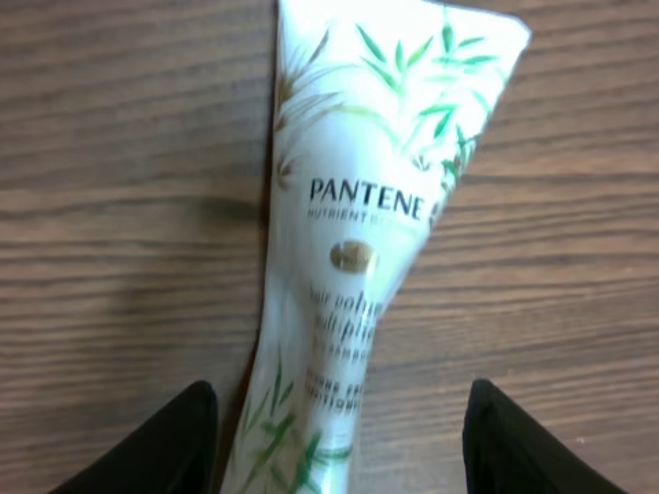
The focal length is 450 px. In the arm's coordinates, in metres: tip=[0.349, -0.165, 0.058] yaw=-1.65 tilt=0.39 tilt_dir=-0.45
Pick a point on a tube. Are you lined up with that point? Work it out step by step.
Tube: pixel (360, 235)
Where the gripper would land: (319, 373)
Gap right in the picture ≈ 0.010 m
Gap up in the picture ≈ 0.036 m
Picture right, in the arm's axes = (cos(yaw), sin(yaw)) = (cos(-1.65), sin(-1.65)) = (-0.079, -0.997)
Picture up, in the arm's axes = (-sin(yaw), cos(yaw)) = (0.997, -0.079)
Move = gap right × picture right + gap up × picture up = 0.010 × (-0.079, -0.997) + 0.036 × (0.997, -0.079) = (0.035, -0.013) m
Goal = tip + move = (0.349, -0.165) + (0.035, -0.013) = (0.384, -0.178) m
Length of the move = √(0.035² + (-0.013)²) = 0.037 m
Lined up (within 0.02 m)? 0.037 ≥ 0.02, so no
